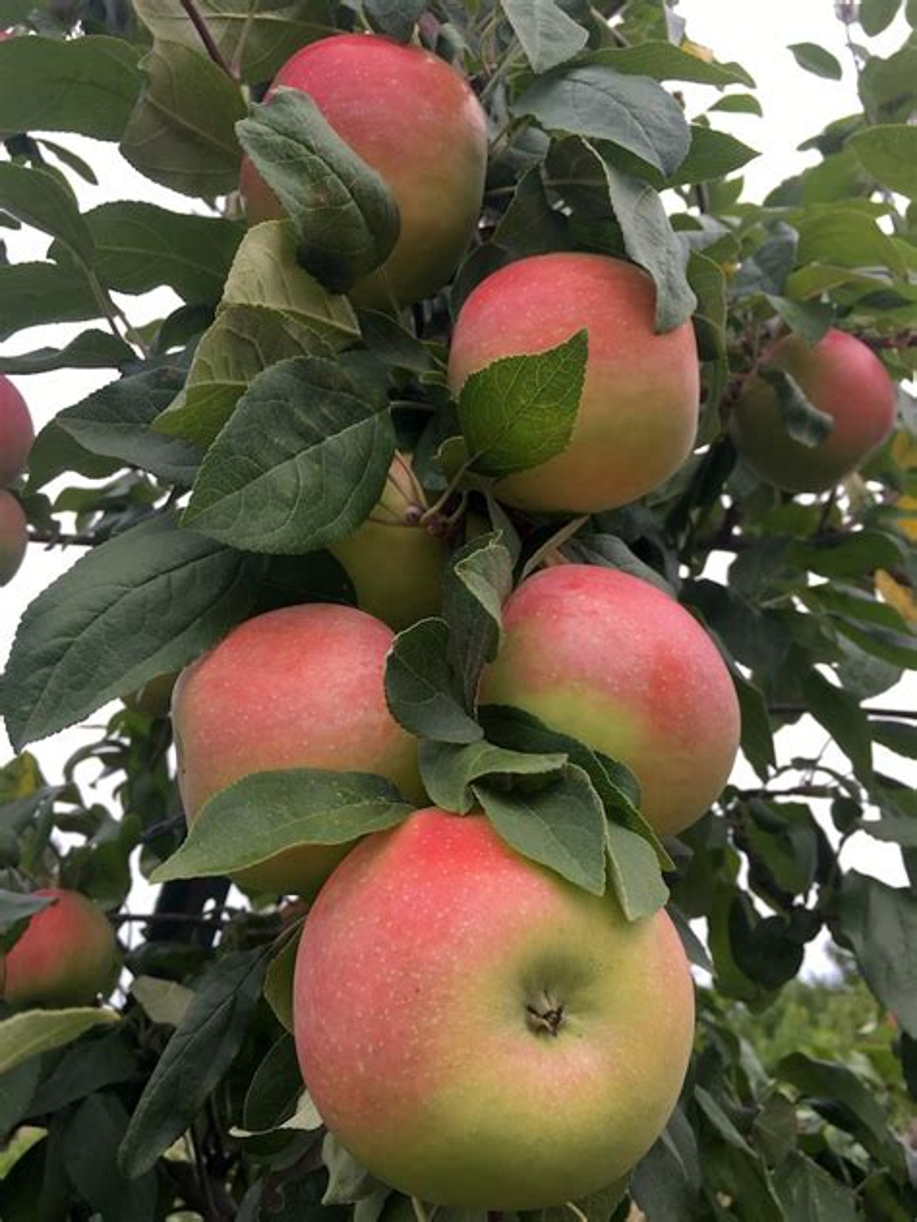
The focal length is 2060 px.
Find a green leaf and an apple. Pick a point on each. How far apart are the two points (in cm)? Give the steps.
Green leaf: at (281, 818), depth ≈ 44.5 cm
Apple: at (484, 1021), depth ≈ 42.2 cm
Gap across the image ≈ 5.8 cm
Depth gap = 44.5 - 42.2 = 2.3 cm
Total distance = √(gap across the image² + depth gap²) = √(5.8² + 2.3²) = 6.2 cm
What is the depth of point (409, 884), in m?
0.437
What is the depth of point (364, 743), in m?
0.482
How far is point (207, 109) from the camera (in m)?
0.587
